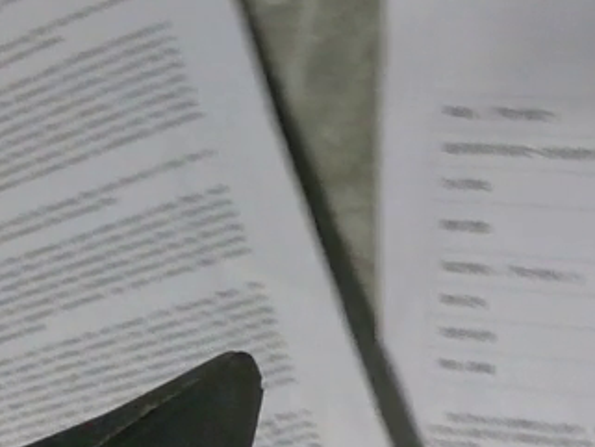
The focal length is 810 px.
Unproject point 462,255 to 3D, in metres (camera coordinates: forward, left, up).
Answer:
(0.260, -0.054, -0.010)

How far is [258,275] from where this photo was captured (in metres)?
0.29

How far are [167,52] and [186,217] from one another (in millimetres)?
55

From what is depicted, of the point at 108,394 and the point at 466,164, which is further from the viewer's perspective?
the point at 108,394

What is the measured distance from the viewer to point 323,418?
28.7 centimetres

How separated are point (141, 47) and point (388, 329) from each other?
0.12 meters

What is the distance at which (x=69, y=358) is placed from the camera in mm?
324

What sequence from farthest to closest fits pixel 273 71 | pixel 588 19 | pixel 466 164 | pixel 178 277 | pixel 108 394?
1. pixel 108 394
2. pixel 178 277
3. pixel 273 71
4. pixel 466 164
5. pixel 588 19

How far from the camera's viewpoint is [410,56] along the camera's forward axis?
0.837ft

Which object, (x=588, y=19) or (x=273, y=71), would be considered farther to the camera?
(x=273, y=71)

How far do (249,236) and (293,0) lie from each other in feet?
0.26

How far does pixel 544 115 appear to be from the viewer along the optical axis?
0.795 ft

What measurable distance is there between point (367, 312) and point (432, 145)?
0.202ft

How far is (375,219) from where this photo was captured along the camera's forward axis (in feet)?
0.89

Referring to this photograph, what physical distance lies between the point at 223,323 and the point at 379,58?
0.351 ft

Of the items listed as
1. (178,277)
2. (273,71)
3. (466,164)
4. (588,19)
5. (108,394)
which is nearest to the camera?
(588,19)

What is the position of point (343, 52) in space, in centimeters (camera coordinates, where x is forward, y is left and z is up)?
(26.5, -1.6, 5.4)

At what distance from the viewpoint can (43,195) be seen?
31.5cm

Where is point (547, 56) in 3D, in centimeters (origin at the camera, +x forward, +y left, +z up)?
(23.9, -7.6, 5.1)

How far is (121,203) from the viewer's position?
303 millimetres

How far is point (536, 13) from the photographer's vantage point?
238 mm

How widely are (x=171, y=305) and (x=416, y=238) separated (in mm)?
93

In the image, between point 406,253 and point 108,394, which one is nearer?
point 406,253
